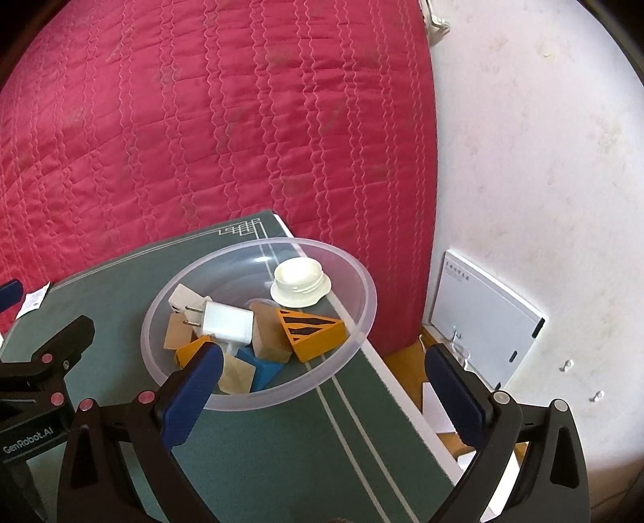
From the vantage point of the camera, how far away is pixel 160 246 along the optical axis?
42.5cm

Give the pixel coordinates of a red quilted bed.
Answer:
(201, 121)

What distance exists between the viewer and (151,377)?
17.7cm

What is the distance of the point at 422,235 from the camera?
735 millimetres

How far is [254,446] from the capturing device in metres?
0.132

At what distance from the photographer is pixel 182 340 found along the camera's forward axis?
19.1 centimetres

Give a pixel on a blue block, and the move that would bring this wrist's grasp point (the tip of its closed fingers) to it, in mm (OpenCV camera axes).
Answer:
[262,368], offset (-46, 35, 40)

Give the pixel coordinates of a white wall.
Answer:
(543, 141)

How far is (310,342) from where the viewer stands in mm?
179

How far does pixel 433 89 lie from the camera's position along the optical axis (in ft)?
1.696

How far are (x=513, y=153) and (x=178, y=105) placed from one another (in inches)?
29.58

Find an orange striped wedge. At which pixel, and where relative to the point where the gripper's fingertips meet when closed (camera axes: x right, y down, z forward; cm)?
(314, 332), offset (-0.7, 0.7, 4.8)

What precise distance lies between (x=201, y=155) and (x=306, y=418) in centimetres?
49.6

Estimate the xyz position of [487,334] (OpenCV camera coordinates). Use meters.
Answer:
(0.504, 0.192, 0.622)

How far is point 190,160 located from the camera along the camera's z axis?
1.379ft

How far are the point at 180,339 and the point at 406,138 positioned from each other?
0.655 metres

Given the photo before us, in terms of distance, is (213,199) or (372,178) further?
(372,178)

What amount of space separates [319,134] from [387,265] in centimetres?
42.1

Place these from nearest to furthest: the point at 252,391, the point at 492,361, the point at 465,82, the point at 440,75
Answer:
the point at 252,391
the point at 465,82
the point at 440,75
the point at 492,361

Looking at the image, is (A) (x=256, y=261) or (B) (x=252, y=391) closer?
(B) (x=252, y=391)

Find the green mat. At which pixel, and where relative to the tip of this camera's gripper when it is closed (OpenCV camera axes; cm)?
(262, 443), offset (-4.2, 7.9, 0.6)

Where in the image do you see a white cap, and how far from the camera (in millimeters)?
(300, 282), 247 millimeters

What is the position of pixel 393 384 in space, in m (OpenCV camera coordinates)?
(0.053, 0.084, 0.168)
